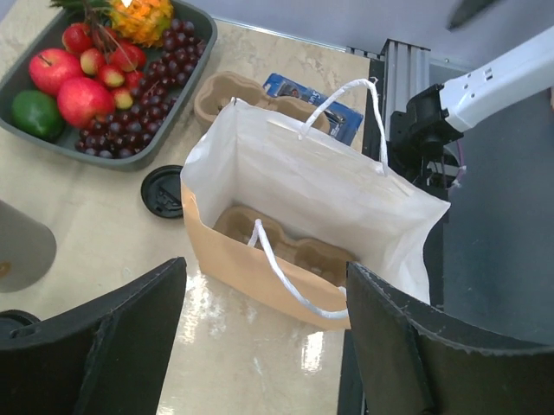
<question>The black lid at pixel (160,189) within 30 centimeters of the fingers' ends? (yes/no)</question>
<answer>No</answer>
